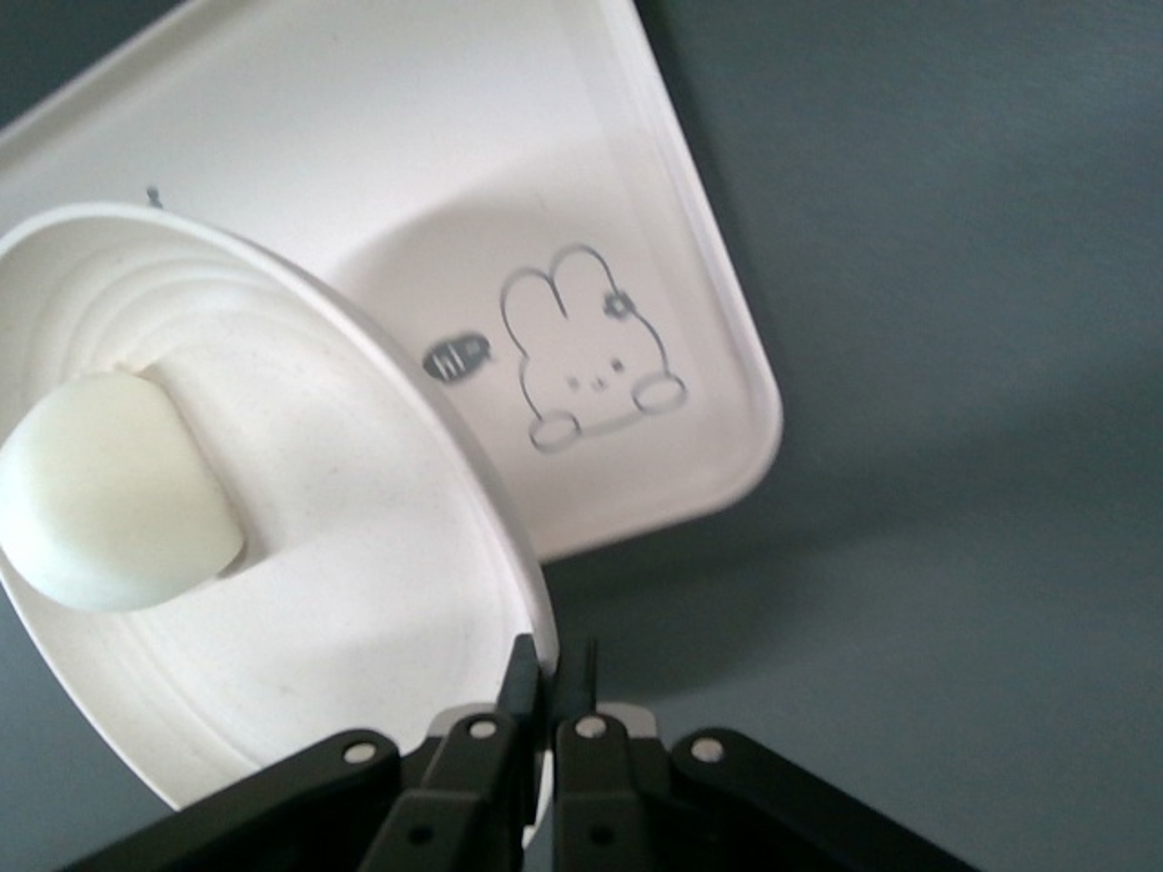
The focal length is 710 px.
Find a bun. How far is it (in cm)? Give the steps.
Position in the image: (109, 491)
Edges: (42, 398), (161, 602)
Size in pixels = sqrt((161 - 42)**2 + (602 - 398)**2) = 236 px
True size ~ 5.8 cm
Distance from the camera = focal length * true size / size in pixels = 710 * 5.8 / 236 = 17.4 cm
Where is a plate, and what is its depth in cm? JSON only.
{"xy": [347, 620], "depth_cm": 19.1}
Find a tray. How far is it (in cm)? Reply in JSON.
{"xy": [600, 238], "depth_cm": 23.4}
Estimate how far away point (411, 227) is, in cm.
24.6
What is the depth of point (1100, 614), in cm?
23.4
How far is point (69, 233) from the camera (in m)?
0.155
